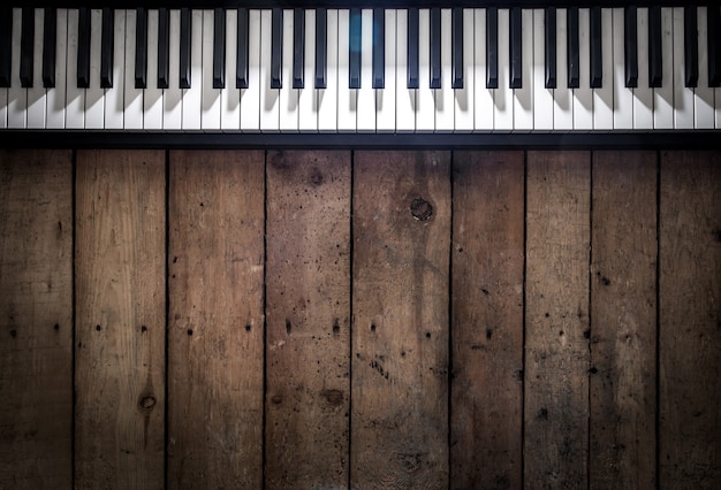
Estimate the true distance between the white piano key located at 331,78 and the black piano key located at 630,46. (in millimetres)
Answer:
355 mm
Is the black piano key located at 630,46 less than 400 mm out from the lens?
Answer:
no
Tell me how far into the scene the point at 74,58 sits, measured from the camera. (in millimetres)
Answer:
756 mm
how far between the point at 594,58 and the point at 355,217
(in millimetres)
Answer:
352 mm
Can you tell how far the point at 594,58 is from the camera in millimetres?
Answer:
737 mm
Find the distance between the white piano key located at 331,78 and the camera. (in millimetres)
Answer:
746 mm
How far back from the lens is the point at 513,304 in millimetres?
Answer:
832 mm
